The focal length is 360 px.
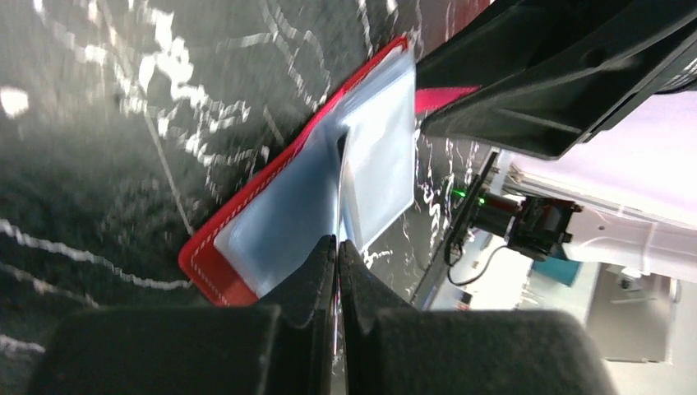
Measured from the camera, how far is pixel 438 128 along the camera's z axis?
19.2 cm

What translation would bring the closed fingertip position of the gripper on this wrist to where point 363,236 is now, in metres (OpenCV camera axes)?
(0.015, 0.003, 0.055)

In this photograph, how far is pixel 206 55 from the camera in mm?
102

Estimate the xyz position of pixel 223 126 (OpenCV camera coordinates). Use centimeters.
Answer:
(-3.9, -2.4, 11.6)

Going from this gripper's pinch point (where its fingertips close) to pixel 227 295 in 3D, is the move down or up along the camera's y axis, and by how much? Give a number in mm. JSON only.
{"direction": "down", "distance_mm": 19}

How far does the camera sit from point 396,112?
0.186 metres

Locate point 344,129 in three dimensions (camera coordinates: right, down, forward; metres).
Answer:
(0.001, -0.032, 0.159)

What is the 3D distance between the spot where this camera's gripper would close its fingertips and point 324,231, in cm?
2.2

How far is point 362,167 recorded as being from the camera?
0.177 meters

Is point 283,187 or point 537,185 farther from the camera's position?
point 537,185

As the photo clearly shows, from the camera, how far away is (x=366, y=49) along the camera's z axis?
6.70 inches

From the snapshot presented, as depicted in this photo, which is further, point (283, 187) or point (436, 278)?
point (436, 278)

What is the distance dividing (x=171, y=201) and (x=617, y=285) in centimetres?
119.8

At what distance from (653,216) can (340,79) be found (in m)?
0.894

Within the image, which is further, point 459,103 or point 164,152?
point 459,103

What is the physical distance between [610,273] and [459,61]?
3.586 ft

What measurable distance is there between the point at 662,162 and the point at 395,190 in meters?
0.722

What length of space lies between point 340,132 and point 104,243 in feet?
0.325

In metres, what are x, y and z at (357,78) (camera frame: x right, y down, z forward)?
(0.008, -0.058, 0.168)

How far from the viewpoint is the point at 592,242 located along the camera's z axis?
1.497 ft

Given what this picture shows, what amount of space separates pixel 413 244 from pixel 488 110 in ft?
0.663

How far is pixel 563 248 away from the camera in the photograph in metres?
0.484

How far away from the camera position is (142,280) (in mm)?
110

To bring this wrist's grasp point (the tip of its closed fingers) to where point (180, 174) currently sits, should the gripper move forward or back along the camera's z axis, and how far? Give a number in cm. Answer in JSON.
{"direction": "back", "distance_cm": 4.1}

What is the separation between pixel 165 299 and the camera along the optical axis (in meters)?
0.120

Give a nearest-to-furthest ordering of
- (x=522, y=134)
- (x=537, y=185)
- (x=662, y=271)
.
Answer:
(x=522, y=134)
(x=662, y=271)
(x=537, y=185)

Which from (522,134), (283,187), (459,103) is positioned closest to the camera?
(283,187)
